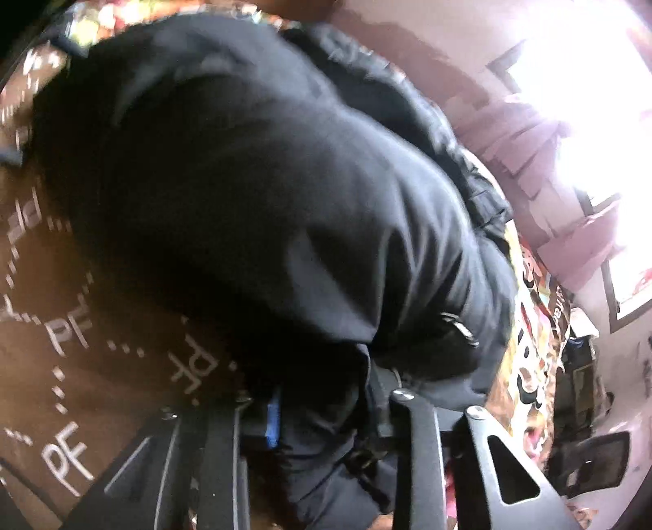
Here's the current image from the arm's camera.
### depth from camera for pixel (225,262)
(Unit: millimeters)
77 millimeters.

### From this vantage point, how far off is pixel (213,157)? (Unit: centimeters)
6.9 centimeters.

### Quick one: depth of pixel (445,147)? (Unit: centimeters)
24.7 centimeters.

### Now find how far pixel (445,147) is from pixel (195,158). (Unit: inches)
11.5 inches.

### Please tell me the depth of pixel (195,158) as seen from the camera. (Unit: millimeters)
69 millimeters.

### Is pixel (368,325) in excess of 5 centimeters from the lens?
Yes.

